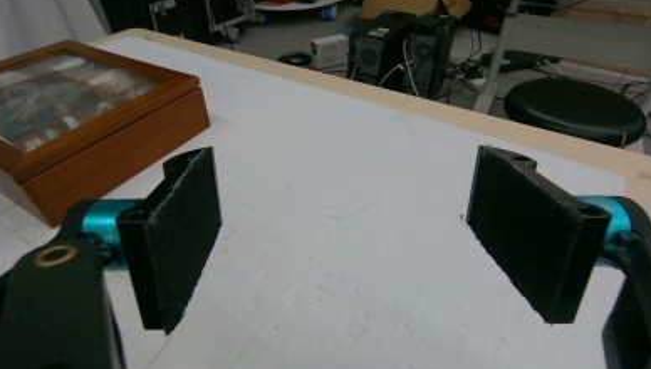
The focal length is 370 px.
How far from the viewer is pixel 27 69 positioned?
438 millimetres

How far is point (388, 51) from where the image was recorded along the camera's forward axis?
5.272ft

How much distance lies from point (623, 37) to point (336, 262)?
1738 millimetres

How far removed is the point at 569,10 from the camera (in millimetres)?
1996

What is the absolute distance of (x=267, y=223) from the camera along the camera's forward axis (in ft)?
1.034

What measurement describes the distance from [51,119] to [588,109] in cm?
107.6

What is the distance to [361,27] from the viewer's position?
1.645 meters

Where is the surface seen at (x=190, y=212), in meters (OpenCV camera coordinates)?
(-0.034, 0.007, 0.090)

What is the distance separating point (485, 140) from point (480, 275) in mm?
191

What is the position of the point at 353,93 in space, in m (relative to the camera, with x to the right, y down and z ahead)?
(0.038, -0.126, 0.508)

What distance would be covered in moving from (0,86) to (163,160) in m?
0.218

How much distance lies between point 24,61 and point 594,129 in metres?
1.073

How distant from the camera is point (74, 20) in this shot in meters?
1.556

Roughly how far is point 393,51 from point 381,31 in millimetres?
101

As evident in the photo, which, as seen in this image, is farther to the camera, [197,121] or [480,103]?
[480,103]

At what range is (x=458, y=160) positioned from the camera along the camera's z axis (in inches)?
15.06

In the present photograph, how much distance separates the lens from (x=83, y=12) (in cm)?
157.9

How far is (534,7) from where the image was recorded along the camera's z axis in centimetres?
231.8

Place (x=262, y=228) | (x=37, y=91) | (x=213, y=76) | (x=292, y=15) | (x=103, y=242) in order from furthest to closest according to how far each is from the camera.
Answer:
(x=292, y=15) > (x=213, y=76) > (x=37, y=91) > (x=262, y=228) > (x=103, y=242)

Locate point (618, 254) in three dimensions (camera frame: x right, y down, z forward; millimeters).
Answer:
(61, 14, 76)

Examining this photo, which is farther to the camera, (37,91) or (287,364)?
(37,91)

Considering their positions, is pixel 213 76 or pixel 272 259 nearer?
pixel 272 259

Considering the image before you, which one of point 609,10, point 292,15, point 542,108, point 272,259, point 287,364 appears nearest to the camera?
point 287,364
